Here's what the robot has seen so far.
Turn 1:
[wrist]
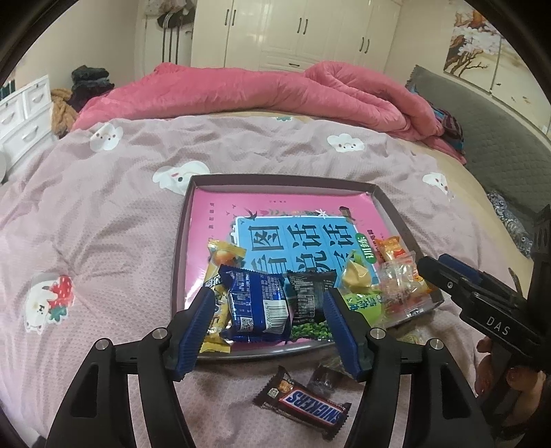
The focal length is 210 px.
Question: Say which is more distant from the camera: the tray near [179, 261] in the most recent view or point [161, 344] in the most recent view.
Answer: The tray near [179, 261] in the most recent view.

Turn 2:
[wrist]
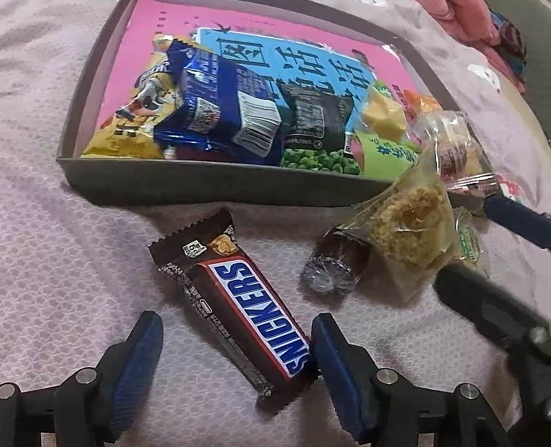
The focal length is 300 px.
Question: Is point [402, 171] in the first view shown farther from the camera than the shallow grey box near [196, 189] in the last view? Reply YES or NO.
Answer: YES.

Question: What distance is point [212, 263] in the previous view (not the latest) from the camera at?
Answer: 0.196 m.

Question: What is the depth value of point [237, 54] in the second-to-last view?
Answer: 1.711 m.

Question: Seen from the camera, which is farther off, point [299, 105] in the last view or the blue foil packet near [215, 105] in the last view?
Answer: Point [299, 105] in the last view.

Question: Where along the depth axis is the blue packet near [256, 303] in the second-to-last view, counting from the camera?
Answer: 0.167 m.

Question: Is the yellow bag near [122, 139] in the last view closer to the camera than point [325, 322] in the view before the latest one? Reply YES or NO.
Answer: YES.

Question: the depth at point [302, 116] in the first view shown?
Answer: 0.631 m.

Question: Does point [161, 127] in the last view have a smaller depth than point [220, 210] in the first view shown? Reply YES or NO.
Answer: YES.

